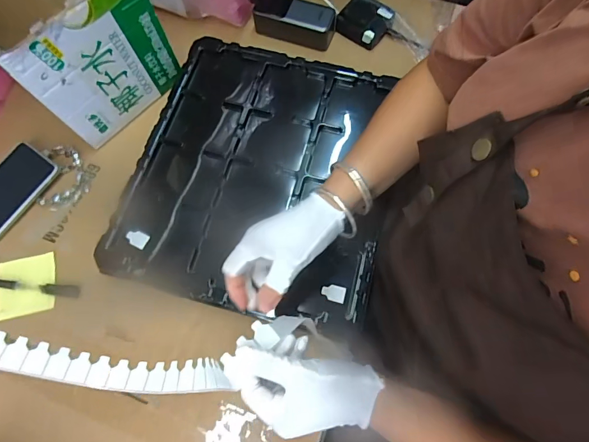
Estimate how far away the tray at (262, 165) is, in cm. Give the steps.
Edges: (133, 170), (380, 226)
Actual size ~ 35.4 cm
Size in the image = sqrt((380 - 133)**2 + (226 - 170)**2) = 253 px
Focal length ~ 390 px
Distance from the camera = focal length * actual size / size in the image = 390 * 35.4 / 253 = 54.6 cm
